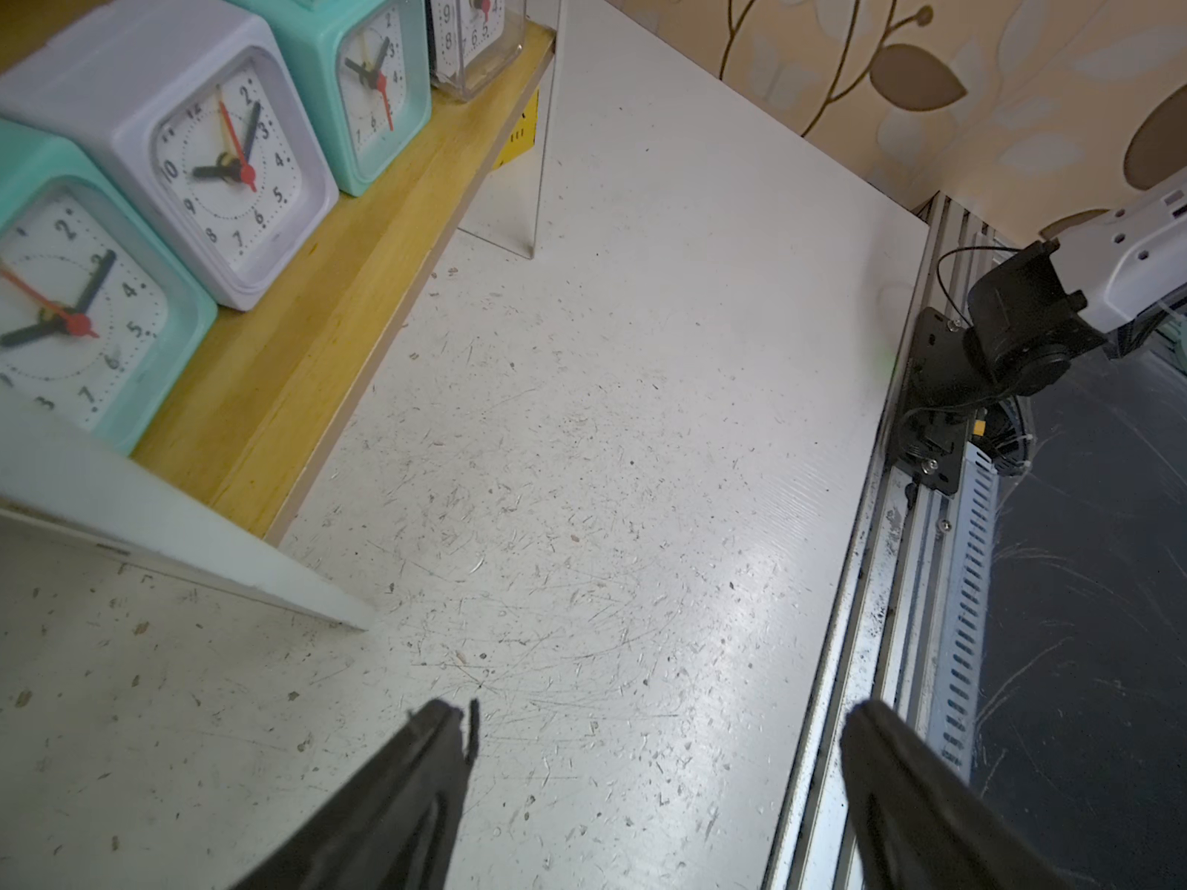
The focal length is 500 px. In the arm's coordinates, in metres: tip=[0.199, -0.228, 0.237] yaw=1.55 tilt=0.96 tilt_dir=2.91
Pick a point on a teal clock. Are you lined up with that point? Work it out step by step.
Teal clock: pixel (78, 310)
Where the gripper would land if lowered vertically: (547, 716)
Error right in the image: about -0.143 m
Error up in the image: about 0.088 m
Image right, in the arm's axes = (cos(yaw), sin(yaw)) = (cos(1.55), sin(1.55)) = (0.021, 1.000)
Image up, in the arm's axes = (-sin(yaw), cos(yaw)) = (-1.000, 0.021)
Move = error right * image right + error up * image up = -0.143 * (0.021, 1.000) + 0.088 * (-1.000, 0.021) = (-0.091, -0.141) m
New position = tip + move = (0.199, -0.228) + (-0.091, -0.141) = (0.108, -0.369) m
Length of the move = sqrt((-0.091)^2 + (-0.141)^2) = 0.168 m
Lined up (within 0.02 m)? 0.168 >= 0.02, so no
